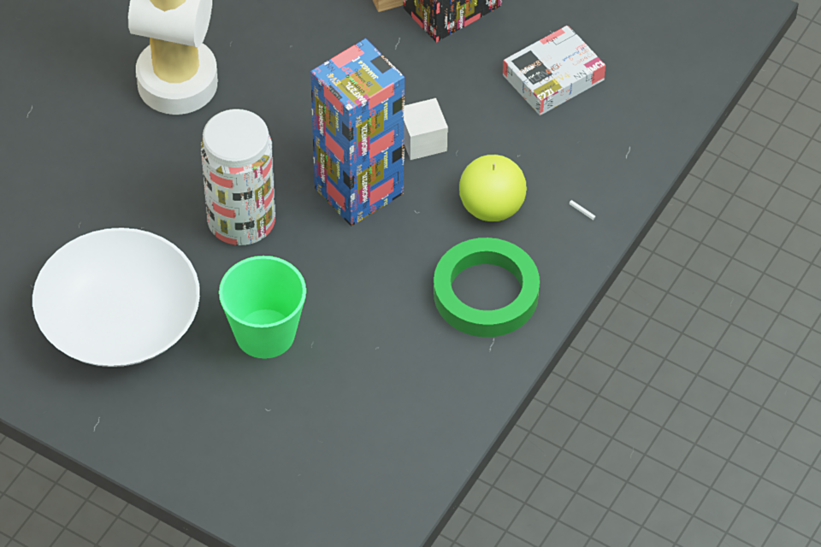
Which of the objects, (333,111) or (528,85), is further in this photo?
(528,85)

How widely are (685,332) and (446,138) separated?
0.981 meters

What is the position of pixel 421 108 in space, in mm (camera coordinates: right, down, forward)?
(12, -179, 3079)

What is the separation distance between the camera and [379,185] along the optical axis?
3017mm

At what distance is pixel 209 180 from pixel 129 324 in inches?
6.74

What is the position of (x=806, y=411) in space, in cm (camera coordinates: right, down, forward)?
(54.1, 18.9, 389.6)

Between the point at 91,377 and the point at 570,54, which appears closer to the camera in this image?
the point at 91,377

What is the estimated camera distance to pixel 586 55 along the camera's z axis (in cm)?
314.1

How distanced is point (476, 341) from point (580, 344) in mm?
1015

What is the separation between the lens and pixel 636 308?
3992 millimetres

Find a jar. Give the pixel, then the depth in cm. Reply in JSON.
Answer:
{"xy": [238, 177], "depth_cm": 292.0}

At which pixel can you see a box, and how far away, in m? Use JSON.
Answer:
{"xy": [358, 132], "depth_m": 2.916}

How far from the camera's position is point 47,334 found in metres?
2.908

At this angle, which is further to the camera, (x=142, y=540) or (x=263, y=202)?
(x=142, y=540)

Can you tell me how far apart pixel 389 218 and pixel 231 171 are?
8.37 inches

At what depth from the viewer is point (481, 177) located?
299.9 cm

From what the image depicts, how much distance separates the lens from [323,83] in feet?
9.496

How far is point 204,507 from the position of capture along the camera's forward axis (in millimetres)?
2841

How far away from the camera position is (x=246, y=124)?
2926 millimetres
